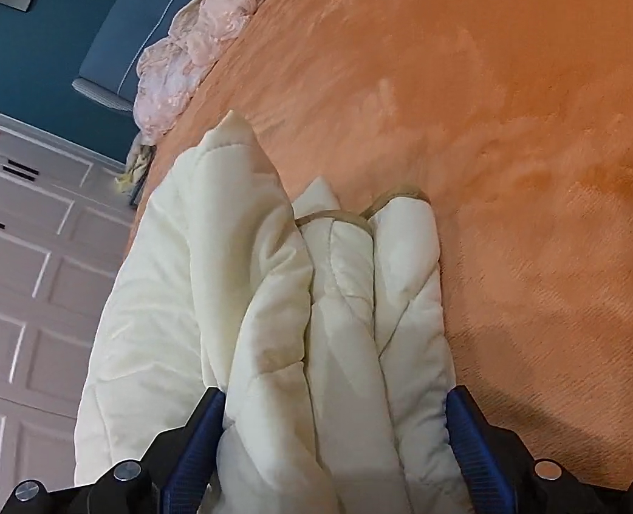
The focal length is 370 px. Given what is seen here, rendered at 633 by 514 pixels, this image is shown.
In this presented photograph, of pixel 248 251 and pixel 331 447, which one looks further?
pixel 248 251

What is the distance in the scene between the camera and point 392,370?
11.4 cm

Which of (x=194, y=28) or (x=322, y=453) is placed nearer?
(x=322, y=453)

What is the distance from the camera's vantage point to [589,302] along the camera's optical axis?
0.279ft

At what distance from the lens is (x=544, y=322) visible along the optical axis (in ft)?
0.310

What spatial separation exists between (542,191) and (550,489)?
0.309 feet

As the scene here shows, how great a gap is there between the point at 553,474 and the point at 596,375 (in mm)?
34

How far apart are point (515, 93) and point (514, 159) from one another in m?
0.037

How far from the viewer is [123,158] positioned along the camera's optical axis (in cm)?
209.3

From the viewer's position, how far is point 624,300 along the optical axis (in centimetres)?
7.7

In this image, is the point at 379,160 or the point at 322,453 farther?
the point at 379,160

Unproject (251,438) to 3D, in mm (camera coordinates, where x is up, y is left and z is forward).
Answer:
(-47, 18, 89)

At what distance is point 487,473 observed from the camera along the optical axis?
0.068m

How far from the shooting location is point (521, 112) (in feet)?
0.422

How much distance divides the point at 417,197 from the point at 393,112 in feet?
0.234

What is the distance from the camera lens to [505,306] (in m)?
0.107

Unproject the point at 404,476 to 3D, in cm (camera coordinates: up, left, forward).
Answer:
(-6.3, -2.5, 9.3)

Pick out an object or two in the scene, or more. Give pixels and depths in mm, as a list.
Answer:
- cream quilted garment (333, 331): 116 mm
- orange bed (606, 135): 95 mm
